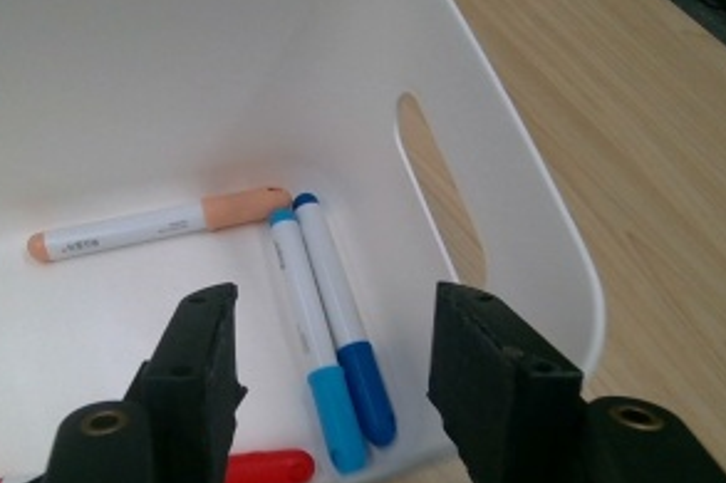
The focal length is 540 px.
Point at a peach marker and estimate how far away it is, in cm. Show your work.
Location: (221, 211)
Opposite edges: (27, 248), (290, 198)
Size in pixels = sqrt((290 - 27)^2 + (248 - 198)^2) = 268 px
True size ≈ 13.4 cm
Distance from the camera = focal length * true size / size in pixels = 540 * 13.4 / 268 = 27.0 cm
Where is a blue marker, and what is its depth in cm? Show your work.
Location: (358, 357)
Opposite edges: (302, 193), (386, 445)
Size in pixels = sqrt((386 - 302)^2 + (445 - 193)^2) = 266 px
True size ≈ 13.2 cm
Distance from the camera = focal length * true size / size in pixels = 540 * 13.2 / 266 = 26.8 cm
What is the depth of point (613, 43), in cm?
37.6
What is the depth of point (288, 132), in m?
0.264
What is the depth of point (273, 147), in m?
0.272
